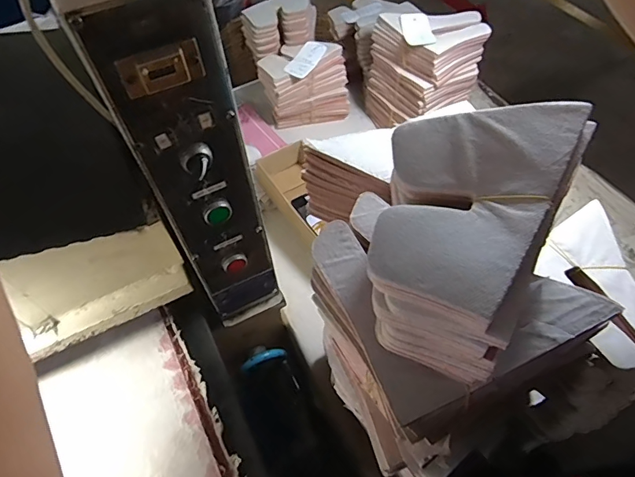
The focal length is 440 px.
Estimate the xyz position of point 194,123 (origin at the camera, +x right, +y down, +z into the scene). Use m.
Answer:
(-0.106, -0.099, 0.380)

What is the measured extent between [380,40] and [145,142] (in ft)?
2.214

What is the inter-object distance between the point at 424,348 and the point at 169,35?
27.5 centimetres

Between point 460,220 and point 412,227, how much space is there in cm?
2.7

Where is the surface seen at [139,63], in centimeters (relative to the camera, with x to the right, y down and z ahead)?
(-12.7, -12.4, 31.3)

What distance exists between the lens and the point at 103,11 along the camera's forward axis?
0.287m

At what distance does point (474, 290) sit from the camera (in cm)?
20.8

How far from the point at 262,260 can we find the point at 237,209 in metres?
0.120

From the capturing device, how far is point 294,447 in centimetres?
72.3

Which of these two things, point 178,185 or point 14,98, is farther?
point 14,98

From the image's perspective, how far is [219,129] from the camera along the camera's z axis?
1.301 feet

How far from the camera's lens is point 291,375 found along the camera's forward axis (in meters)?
0.768

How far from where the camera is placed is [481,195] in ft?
0.810

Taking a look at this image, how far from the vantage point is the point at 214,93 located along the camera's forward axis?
1.204ft

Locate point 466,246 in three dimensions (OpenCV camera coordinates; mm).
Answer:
(76, 4, 224)

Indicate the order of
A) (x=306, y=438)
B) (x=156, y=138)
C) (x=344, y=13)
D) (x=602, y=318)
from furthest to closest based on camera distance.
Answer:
(x=344, y=13)
(x=306, y=438)
(x=156, y=138)
(x=602, y=318)

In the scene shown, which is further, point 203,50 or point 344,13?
point 344,13

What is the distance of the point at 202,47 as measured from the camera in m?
0.332

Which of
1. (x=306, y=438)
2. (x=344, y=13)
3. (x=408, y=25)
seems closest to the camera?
(x=306, y=438)

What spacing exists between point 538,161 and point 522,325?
110 mm

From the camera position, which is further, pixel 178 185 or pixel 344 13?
pixel 344 13

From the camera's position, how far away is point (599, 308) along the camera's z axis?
28.9 centimetres

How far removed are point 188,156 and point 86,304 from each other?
0.887ft
